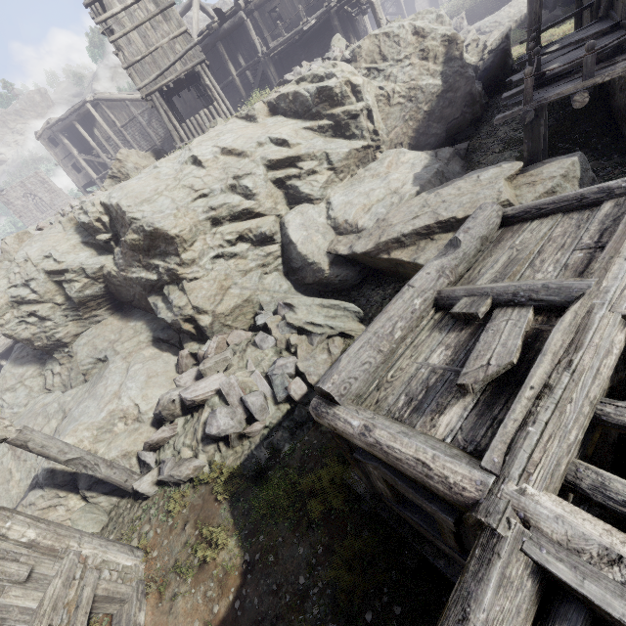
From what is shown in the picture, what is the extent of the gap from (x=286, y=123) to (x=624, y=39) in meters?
10.0

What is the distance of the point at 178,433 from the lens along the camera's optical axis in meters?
8.78

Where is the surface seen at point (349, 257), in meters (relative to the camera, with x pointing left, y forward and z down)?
(-1.15, 9.84, -1.74)

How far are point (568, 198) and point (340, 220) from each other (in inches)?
269

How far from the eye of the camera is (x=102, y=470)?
25.2 ft

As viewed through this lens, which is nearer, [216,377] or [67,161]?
[216,377]

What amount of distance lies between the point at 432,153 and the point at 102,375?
16005 millimetres

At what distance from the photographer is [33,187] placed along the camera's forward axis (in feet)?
133

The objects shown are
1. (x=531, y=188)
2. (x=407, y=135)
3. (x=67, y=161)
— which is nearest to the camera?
(x=531, y=188)

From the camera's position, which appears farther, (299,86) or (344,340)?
(299,86)

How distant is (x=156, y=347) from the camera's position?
1208 centimetres

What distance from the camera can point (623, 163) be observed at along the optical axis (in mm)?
8672

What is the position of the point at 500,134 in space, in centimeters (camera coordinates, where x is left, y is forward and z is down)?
(-819, 1368, -780)

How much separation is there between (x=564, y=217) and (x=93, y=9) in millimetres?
20918

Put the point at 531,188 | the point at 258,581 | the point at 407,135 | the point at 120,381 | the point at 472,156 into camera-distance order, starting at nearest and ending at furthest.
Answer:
the point at 258,581 < the point at 531,188 < the point at 120,381 < the point at 472,156 < the point at 407,135

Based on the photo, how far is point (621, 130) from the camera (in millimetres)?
9766

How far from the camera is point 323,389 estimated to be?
389cm

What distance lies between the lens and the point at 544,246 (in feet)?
14.0

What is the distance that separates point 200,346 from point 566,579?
10.6 m

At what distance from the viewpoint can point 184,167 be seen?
11.4m

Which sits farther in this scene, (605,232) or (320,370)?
(320,370)

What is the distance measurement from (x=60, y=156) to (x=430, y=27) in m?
36.6

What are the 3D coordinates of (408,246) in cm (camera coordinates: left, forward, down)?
(-250, 820, -173)
